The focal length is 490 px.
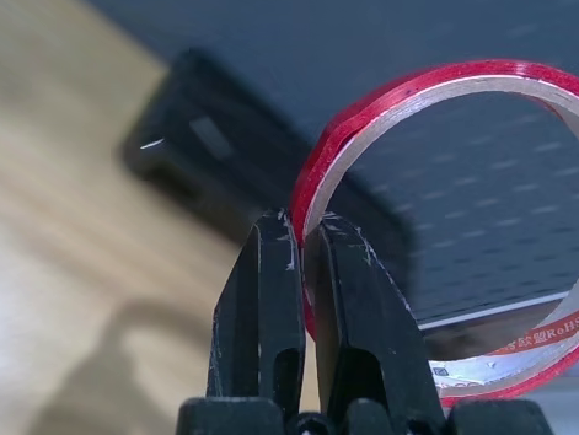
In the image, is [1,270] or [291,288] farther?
[1,270]

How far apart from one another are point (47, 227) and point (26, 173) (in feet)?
0.087

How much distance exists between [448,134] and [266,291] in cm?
22.6

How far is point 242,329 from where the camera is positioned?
3.44 inches

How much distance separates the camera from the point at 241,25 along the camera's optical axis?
25.5 centimetres

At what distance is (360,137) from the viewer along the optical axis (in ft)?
0.373

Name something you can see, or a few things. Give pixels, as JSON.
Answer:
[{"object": "red tape ring", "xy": [491, 221]}]

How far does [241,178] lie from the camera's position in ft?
0.813

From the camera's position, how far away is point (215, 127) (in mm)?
249

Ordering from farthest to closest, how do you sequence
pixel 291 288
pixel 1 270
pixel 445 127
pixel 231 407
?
pixel 445 127
pixel 1 270
pixel 291 288
pixel 231 407

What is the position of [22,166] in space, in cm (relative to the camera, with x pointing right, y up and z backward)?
(-11.8, 2.3, -20.8)

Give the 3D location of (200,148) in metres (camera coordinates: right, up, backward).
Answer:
(-0.044, 0.034, -0.238)

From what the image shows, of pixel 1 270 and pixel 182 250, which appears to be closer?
pixel 1 270

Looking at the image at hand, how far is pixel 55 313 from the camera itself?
19.6 centimetres

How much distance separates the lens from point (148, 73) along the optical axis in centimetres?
27.5

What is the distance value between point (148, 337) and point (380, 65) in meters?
0.180

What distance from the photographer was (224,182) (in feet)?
0.790

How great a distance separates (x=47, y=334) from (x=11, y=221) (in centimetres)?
4.9
